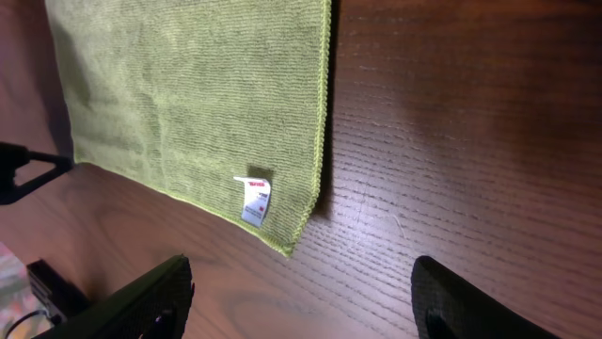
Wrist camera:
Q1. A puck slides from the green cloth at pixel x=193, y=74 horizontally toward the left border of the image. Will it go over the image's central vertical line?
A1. No.

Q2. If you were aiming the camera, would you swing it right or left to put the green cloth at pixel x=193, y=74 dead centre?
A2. Left.

